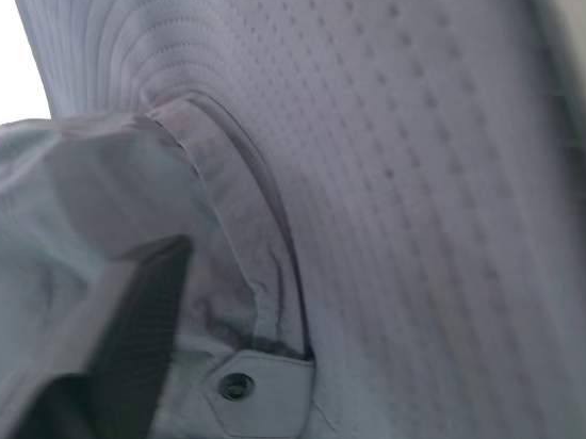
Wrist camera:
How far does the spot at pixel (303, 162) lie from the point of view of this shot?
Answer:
9.9 centimetres
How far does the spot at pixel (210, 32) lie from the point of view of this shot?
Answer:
12.4 centimetres
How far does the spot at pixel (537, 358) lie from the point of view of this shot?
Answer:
6.1 centimetres
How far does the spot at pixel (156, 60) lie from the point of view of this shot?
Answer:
15.0 centimetres
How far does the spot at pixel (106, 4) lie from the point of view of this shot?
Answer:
15.6 centimetres
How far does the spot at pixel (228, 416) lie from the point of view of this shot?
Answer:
11.8 centimetres
